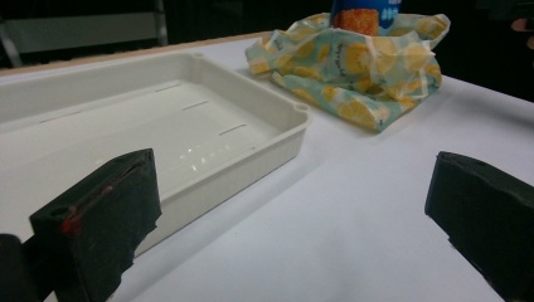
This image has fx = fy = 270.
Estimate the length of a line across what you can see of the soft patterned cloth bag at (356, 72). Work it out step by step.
True span ≈ 28.0 cm
Opposite edges: (251, 72), (440, 72)
Span in pixels = 440 − 251 = 189 px
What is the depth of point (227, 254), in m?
0.170
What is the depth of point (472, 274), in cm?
17.7
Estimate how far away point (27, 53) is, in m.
1.394
